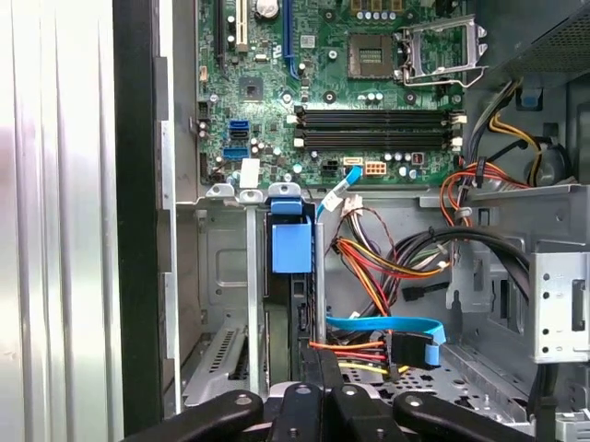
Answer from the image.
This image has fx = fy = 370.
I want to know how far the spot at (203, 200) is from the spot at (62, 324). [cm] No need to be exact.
Around 25 centimetres.
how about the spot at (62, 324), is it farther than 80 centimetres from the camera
No.
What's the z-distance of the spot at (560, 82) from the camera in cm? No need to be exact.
Around 33 centimetres.
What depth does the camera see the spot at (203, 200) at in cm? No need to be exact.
Around 20 centimetres.
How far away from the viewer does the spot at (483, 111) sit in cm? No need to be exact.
Around 35 centimetres.
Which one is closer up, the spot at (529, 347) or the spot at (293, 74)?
The spot at (529, 347).
